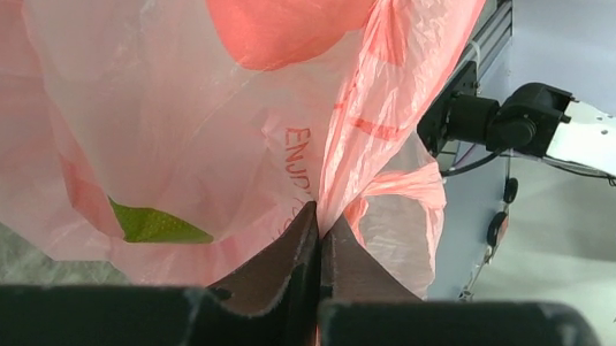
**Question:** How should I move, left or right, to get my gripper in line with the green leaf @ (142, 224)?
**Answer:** Left

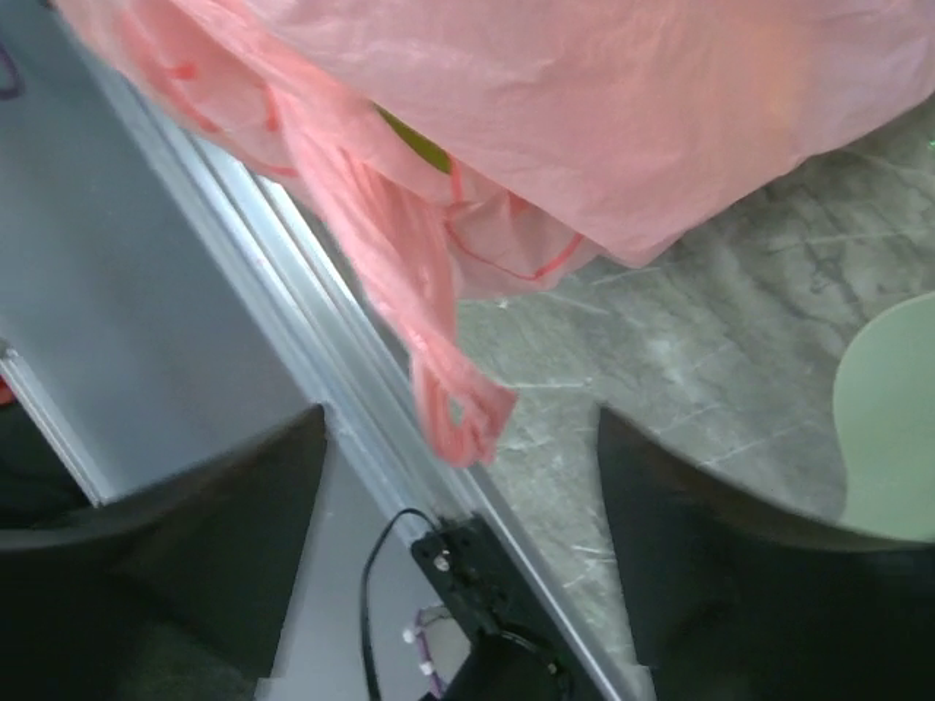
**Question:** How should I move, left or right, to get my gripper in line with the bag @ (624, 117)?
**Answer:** Right

